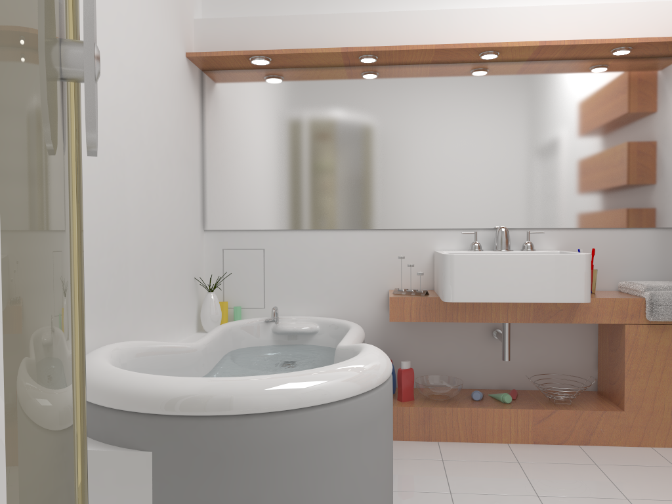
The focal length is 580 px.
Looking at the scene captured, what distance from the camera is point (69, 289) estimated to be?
36 centimetres

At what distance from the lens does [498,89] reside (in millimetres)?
3103

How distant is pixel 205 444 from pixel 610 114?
269cm

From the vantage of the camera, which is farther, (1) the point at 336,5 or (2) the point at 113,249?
(1) the point at 336,5

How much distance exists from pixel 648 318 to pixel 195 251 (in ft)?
7.45

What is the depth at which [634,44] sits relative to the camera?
9.23ft

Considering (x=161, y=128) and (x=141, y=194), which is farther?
(x=161, y=128)

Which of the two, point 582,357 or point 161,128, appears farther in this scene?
point 582,357

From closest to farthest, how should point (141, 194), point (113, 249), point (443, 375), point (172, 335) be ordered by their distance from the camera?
1. point (113, 249)
2. point (141, 194)
3. point (172, 335)
4. point (443, 375)

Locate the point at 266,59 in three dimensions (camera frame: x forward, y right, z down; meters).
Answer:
(2.99, -0.36, -0.99)

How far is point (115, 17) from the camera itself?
86.9 inches

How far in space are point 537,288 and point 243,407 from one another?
1.65 m

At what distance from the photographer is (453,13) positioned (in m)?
2.98

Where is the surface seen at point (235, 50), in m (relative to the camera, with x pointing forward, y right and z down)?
(2.95, -0.51, -1.02)

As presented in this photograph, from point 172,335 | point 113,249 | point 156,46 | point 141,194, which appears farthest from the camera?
point 172,335

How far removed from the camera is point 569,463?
257cm

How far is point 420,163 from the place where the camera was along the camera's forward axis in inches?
124

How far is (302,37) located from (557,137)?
1.45m

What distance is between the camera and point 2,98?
0.21 m

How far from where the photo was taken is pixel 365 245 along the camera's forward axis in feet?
10.5

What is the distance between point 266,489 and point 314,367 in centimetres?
114

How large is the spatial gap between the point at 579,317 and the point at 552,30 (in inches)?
57.0

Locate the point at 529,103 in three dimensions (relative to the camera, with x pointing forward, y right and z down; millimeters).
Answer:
(3092, 1027, -790)
